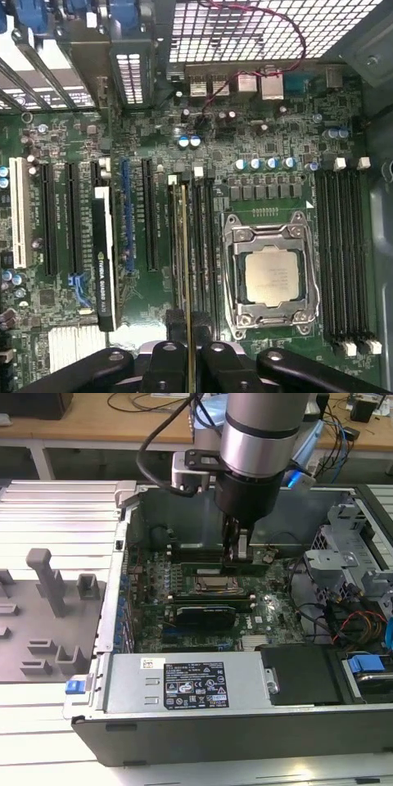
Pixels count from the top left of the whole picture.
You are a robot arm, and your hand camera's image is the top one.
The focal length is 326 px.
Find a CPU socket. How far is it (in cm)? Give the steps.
Position in the image: (270, 274)
Opposite edges: (266, 225), (274, 325)
Size in pixels = sqrt((274 - 266)**2 + (325 - 225)**2) = 100 px
Physical size ~ 8.3 cm
Depth = focal length * physical size / size in pixels = 326 * 8.3 / 100 = 27.1 cm
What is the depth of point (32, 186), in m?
0.26
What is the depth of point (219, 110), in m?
0.27
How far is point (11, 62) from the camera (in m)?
0.18
